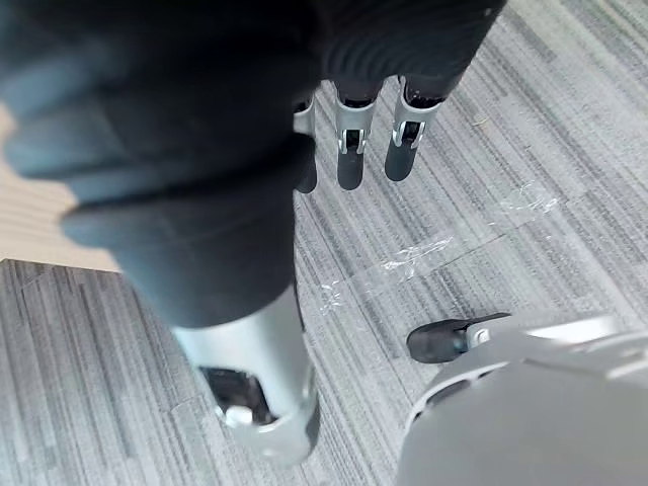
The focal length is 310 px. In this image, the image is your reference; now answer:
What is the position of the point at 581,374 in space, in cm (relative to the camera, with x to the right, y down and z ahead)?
(12.1, 5.5, 13.8)

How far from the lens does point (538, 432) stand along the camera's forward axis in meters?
0.121

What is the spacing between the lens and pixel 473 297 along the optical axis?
21.09 inches

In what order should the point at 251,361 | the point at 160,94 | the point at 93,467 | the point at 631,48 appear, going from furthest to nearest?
the point at 93,467 → the point at 631,48 → the point at 251,361 → the point at 160,94

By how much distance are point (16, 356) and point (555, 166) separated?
1.330 meters

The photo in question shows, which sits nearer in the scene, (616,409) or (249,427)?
(249,427)

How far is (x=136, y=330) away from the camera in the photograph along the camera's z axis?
72.4cm

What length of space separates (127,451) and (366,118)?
853 millimetres

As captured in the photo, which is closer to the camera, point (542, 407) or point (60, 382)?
point (542, 407)

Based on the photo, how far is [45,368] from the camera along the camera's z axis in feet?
2.588

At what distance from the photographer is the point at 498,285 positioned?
1.733ft

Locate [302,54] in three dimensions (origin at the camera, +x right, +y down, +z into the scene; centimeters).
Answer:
(-0.2, -3.3, 5.2)

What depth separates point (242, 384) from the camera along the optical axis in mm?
63

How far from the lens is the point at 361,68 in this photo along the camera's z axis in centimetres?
7.2

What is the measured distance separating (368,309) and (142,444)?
0.578 meters

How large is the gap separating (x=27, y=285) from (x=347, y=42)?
113.9 centimetres

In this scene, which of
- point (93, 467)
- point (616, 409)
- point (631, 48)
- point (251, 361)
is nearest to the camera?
point (251, 361)

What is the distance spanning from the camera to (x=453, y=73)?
0.276 feet

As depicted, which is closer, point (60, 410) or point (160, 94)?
point (160, 94)

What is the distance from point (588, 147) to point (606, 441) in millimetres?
613

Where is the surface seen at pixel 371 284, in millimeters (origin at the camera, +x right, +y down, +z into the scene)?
(108, 59, 589)

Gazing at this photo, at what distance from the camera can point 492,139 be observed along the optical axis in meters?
0.571

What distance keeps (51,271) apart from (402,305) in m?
0.919
